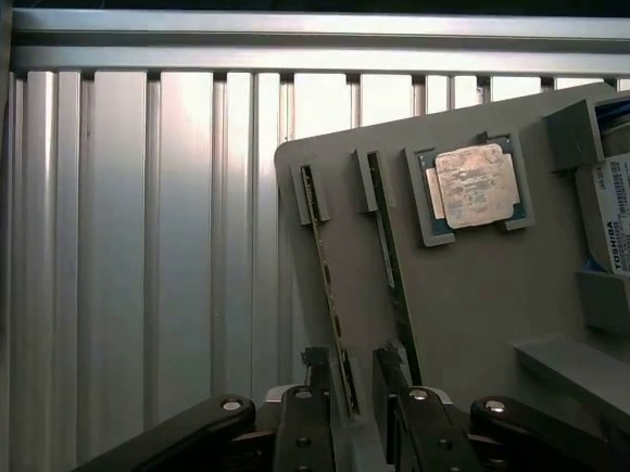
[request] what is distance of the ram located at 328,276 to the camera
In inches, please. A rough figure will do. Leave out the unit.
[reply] 10
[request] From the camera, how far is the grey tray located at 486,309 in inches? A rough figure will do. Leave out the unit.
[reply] 10
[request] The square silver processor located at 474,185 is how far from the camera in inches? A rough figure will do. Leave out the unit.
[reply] 9
